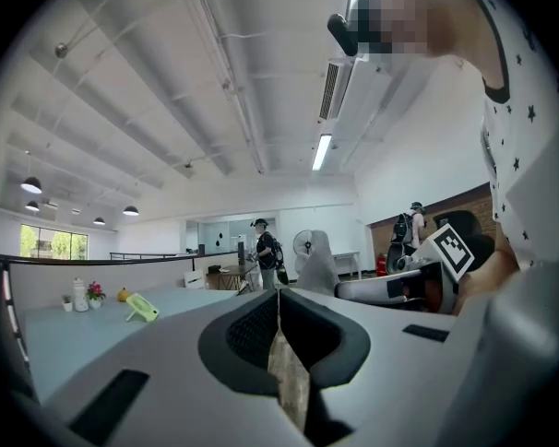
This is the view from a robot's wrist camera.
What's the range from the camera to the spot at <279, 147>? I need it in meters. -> 3.18 metres
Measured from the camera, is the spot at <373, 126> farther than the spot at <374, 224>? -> no
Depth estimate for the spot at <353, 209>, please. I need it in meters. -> 3.95 metres
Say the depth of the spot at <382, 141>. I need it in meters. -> 2.45 metres
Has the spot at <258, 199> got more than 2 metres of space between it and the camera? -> yes
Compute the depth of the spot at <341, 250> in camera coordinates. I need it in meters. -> 3.82 metres
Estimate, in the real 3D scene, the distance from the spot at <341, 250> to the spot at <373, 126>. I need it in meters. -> 3.20 metres
